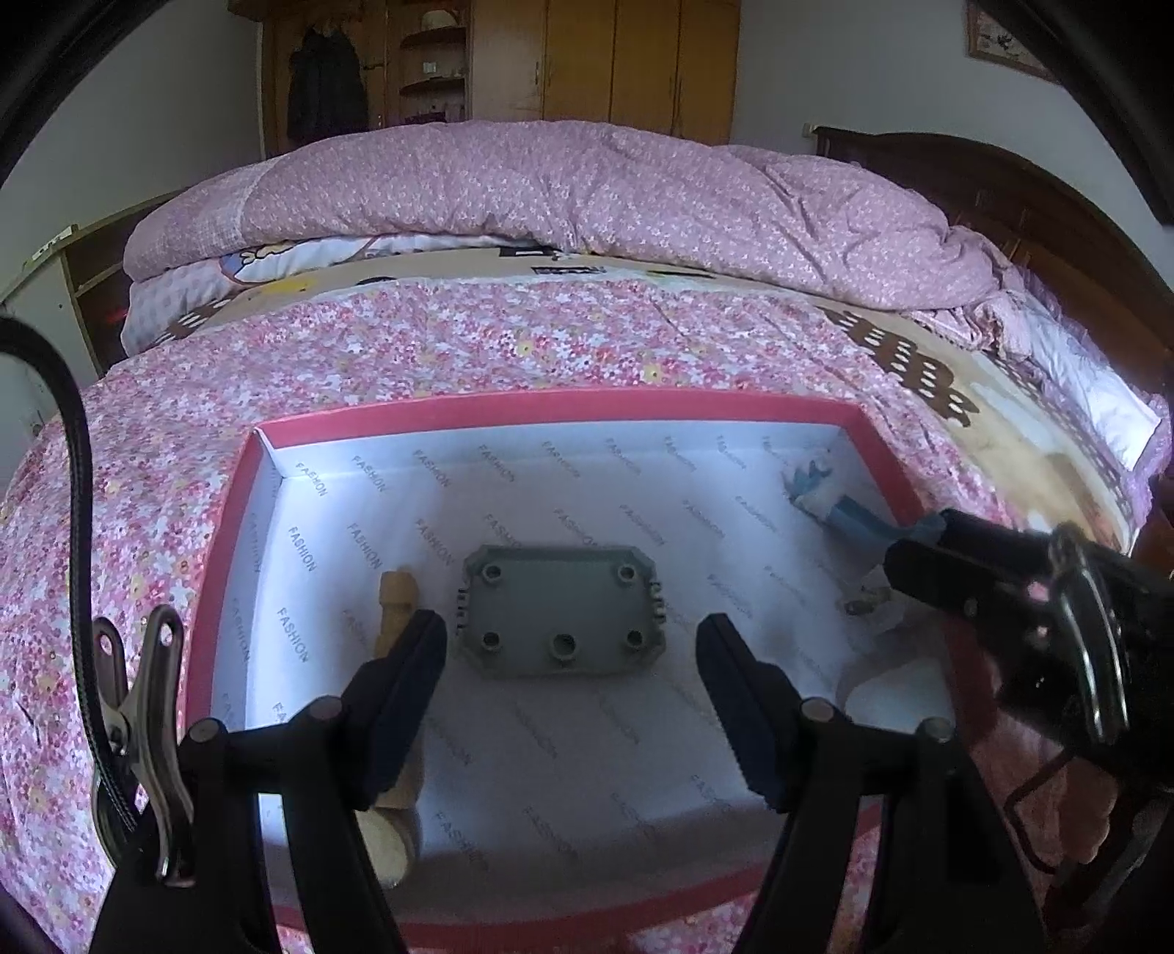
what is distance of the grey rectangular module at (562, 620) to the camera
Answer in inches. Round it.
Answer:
6 inches
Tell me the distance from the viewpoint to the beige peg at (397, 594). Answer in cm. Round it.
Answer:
14 centimetres
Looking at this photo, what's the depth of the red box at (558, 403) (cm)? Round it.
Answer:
17 centimetres
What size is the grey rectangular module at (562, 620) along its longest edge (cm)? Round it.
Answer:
7 centimetres
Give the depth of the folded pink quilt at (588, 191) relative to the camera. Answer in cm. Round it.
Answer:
50 centimetres
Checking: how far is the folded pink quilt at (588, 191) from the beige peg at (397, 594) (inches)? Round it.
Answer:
23 inches
